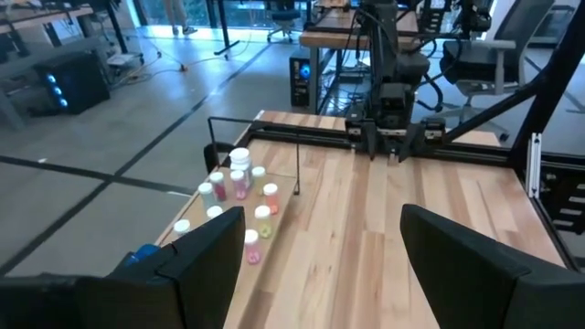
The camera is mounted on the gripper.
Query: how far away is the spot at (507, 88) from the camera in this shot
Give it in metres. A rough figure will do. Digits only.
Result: 2.09
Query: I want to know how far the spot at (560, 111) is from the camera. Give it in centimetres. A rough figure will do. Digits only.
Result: 272
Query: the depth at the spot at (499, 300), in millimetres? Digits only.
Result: 61
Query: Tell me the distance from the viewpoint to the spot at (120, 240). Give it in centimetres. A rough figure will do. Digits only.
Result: 165
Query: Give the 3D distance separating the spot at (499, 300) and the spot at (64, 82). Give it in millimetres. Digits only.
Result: 3624
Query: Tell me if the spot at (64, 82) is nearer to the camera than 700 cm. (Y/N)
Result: Y
